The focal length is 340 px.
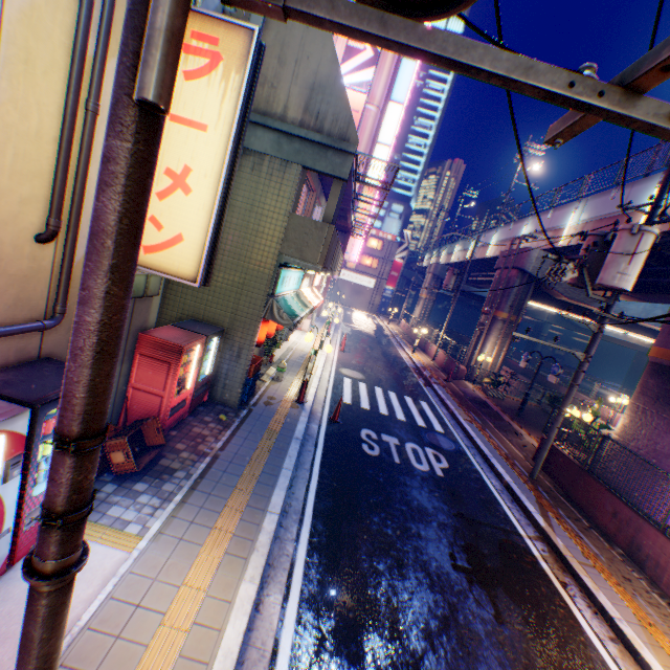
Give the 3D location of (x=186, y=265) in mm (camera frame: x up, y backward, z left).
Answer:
(994, -4781, 2114)

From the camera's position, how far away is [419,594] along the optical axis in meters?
5.47

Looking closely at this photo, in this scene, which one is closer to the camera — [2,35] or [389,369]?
[2,35]

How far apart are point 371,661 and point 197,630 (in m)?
2.23

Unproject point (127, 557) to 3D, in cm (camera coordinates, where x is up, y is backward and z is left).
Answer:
(-292, -440, 273)

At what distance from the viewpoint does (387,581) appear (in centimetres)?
552

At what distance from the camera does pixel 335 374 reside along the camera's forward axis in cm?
1594

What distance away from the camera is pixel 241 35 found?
4.26 meters

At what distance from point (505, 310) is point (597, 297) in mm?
12180

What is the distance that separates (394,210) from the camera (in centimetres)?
7906

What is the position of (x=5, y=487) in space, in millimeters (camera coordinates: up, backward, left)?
(-1556, -3422, 3363)

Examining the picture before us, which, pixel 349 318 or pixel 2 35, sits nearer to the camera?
pixel 2 35

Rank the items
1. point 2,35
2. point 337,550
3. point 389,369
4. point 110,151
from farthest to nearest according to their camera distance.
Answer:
point 389,369, point 337,550, point 2,35, point 110,151

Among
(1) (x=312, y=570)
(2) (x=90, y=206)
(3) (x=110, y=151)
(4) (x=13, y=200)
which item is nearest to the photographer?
(3) (x=110, y=151)

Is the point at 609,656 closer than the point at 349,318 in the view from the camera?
Yes

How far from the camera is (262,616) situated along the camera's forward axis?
4.39 meters

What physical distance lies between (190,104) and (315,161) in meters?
4.12

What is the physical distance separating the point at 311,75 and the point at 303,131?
125 centimetres

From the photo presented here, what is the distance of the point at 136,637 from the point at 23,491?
2008 millimetres

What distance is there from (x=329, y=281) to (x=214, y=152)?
2594 cm

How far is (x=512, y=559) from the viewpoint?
22.9 ft

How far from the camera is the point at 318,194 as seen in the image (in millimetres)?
12836

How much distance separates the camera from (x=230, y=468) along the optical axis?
673 cm
